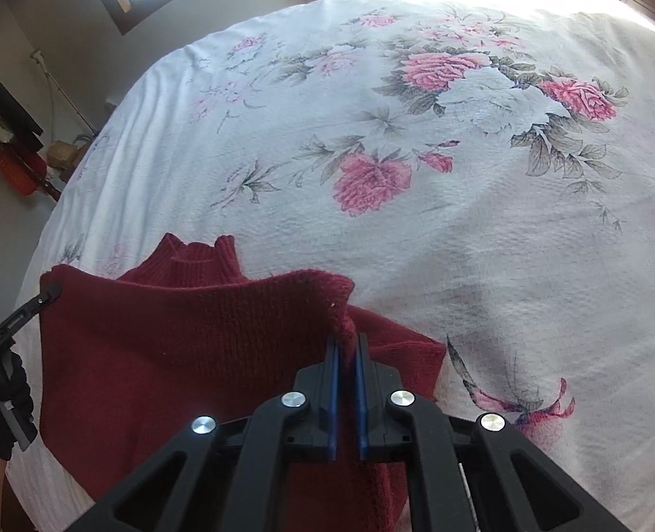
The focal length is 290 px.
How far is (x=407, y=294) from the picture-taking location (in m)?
0.202

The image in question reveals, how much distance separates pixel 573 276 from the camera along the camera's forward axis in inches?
6.10

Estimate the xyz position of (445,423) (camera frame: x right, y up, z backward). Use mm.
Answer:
(29, -40, -62)

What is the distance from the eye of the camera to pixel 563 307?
0.150 meters

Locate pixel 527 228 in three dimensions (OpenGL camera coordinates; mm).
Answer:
(153, 29, -184)

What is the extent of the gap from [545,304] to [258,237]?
25.9 cm

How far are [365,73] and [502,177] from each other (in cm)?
29.2

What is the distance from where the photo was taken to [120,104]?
0.788 m

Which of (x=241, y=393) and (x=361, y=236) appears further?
(x=361, y=236)

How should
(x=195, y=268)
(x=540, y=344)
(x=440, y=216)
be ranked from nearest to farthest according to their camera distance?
(x=540, y=344)
(x=440, y=216)
(x=195, y=268)

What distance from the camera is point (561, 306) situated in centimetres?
15.1

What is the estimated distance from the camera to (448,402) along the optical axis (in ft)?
0.520

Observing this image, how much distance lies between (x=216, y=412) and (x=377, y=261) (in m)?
0.165

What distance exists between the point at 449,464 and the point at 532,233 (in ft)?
0.650

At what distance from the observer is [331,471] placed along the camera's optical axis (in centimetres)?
12.5

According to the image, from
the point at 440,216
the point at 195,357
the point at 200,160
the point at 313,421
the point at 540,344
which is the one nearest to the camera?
the point at 313,421

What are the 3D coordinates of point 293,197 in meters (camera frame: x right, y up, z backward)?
(-0.035, 0.071, -0.297)

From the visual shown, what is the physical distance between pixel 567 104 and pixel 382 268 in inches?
12.59

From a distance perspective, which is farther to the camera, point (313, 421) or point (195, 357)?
point (195, 357)

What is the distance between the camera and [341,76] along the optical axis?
0.392 metres

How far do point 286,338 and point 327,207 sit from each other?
0.148 metres

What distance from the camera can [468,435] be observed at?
6.2 cm

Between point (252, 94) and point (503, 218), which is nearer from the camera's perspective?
point (503, 218)
